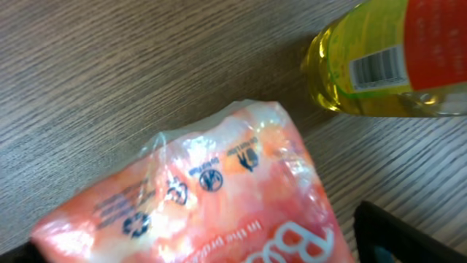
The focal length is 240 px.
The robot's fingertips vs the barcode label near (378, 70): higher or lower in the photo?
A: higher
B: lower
B
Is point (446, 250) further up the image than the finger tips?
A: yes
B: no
B
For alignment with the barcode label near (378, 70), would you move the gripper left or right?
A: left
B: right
B
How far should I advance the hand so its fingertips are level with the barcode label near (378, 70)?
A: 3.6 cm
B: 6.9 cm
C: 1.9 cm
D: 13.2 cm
A
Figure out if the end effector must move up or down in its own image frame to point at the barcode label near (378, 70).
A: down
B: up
B
